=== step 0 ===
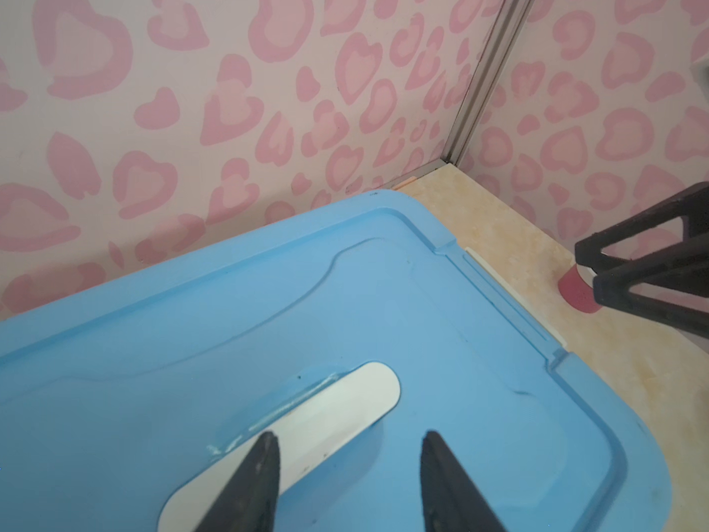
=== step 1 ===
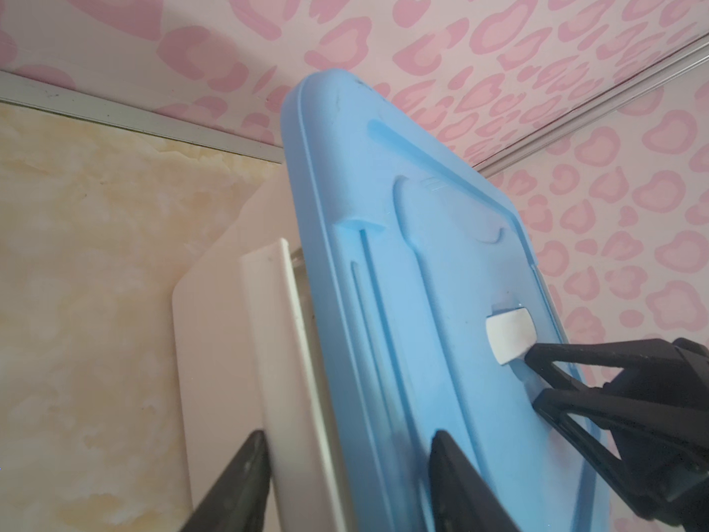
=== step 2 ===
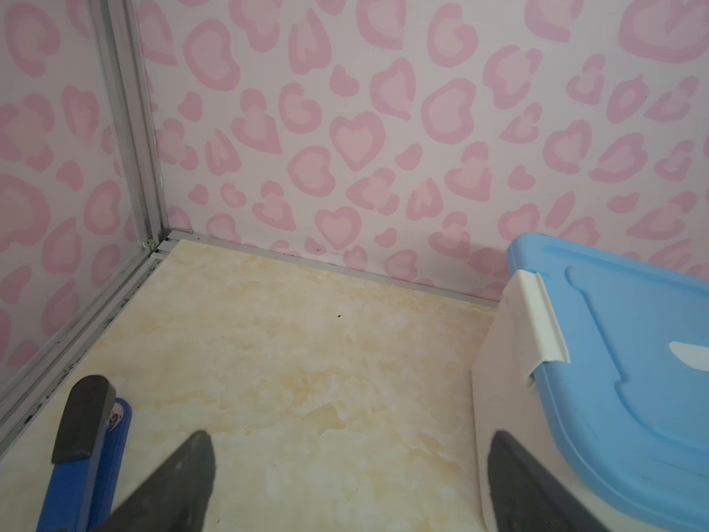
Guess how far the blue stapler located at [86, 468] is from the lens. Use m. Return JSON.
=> {"answer_m": 0.25}
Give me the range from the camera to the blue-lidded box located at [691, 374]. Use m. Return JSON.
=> {"answer_m": 0.25}
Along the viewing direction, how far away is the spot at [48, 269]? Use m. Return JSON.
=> {"answer_m": 0.38}
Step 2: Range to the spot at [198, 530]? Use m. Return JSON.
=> {"answer_m": 0.09}
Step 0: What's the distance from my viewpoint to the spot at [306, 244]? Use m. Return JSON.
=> {"answer_m": 0.22}
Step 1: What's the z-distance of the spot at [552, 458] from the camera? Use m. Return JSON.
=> {"answer_m": 0.19}
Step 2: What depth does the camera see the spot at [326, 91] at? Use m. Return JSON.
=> {"answer_m": 0.42}
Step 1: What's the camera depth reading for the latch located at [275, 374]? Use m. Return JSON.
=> {"answer_m": 0.09}
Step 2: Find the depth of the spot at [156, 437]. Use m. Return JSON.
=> {"answer_m": 0.31}
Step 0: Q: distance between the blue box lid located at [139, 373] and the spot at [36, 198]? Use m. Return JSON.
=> {"answer_m": 0.20}
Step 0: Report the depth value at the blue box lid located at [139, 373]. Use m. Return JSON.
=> {"answer_m": 0.16}
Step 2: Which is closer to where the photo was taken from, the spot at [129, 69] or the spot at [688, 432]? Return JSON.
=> {"answer": "spot at [688, 432]"}
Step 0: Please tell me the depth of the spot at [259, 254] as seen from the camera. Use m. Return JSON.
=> {"answer_m": 0.21}
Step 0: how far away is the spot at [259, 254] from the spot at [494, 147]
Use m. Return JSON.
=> {"answer_m": 0.58}
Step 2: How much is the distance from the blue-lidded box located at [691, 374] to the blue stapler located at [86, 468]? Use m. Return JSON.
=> {"answer_m": 0.45}
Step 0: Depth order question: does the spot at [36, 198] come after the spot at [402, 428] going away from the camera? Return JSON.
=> {"answer": true}
